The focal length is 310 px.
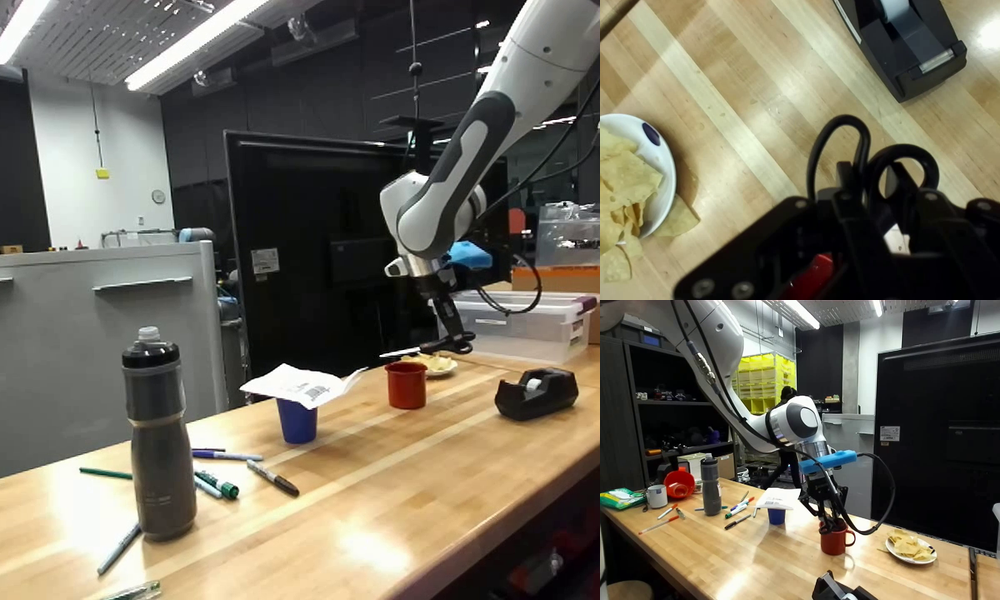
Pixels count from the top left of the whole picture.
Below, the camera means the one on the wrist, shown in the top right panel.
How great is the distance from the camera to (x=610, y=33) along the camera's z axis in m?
0.37

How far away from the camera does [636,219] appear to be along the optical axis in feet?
1.06

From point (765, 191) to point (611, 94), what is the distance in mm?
217

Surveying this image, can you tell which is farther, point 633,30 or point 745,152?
point 633,30

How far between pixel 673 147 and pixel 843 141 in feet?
0.62

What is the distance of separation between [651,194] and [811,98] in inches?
7.51

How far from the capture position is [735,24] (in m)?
0.33

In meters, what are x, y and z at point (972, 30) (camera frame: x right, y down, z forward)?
(0.161, -0.111, 0.277)

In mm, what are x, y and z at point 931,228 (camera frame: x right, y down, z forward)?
(45, 27, 102)

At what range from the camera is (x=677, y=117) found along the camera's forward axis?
0.35 meters

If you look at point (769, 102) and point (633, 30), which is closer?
point (769, 102)

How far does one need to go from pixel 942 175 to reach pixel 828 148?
0.368 feet

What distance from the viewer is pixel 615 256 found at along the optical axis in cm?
35.9

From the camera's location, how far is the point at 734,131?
334mm

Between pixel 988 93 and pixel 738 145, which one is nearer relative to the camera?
pixel 988 93

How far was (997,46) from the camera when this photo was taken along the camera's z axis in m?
0.27

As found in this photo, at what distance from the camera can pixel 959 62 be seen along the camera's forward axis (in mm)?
232

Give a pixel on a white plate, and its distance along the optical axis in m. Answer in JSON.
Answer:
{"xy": [667, 175], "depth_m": 0.335}
